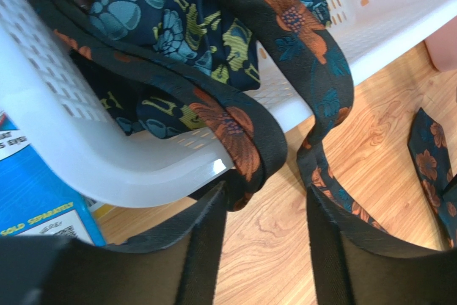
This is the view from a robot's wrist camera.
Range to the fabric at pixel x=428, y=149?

about 36.8 centimeters

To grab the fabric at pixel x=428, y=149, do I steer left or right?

right

